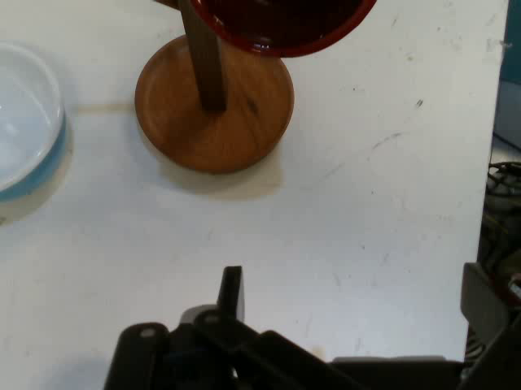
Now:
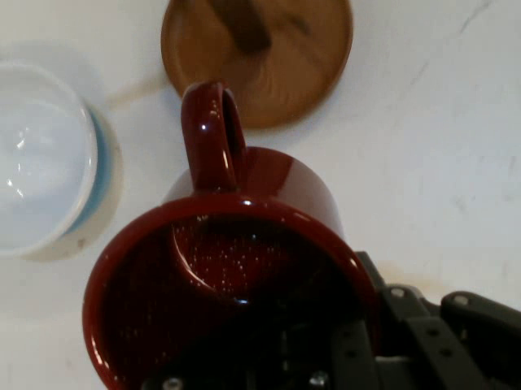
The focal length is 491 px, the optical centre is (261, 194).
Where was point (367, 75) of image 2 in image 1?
[291, 156]
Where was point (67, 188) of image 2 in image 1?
[10, 165]
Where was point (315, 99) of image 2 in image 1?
[247, 160]
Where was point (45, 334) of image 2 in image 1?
out of view
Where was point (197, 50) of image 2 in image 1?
[166, 96]
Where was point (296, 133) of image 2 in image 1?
[224, 181]
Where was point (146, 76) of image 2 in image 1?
[117, 102]
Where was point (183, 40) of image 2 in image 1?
[158, 85]
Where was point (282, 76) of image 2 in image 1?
[227, 135]
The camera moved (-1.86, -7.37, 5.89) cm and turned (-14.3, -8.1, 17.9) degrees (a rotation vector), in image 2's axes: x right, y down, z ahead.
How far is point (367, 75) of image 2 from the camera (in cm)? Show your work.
Match in image 1: (291, 156)
Lens distortion: small
With the camera's turn undone = (291, 156) rotated by (14.3, 8.1, -17.9) degrees = (330, 8)
Disparity in y = 8 - 75 = -67 px
Pixels from centre = 8 - 194 = -186 px
Depth = (focal length * move down - pixels from centre * move ahead) / disparity = (491 * (-7.37) - (-186) * 5.89) / (-67) = (-3618.67 - (-1095.54)) / (-67) = -2523.13 / (-67) = 37.7 cm
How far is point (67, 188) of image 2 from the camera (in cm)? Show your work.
Match in image 1: (10, 165)
Lens distortion: small
With the camera's turn undone = (10, 165) rotated by (14.3, 8.1, -17.9) degrees = (71, 112)
Disparity in y = 112 - 188 = -76 px
Pixels from centre = 112 - 194 = -82 px
Depth = (focal length * move down - pixels from centre * move ahead) / disparity = (491 * (-7.37) - (-82) * 5.89) / (-76) = (-3618.67 - (-482.98)) / (-76) = -3135.69 / (-76) = 41.3 cm
